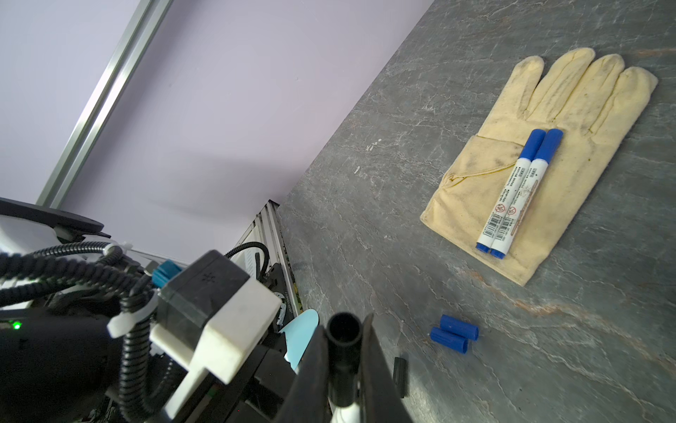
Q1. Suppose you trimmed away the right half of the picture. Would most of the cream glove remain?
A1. no

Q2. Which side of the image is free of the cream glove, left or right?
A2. left

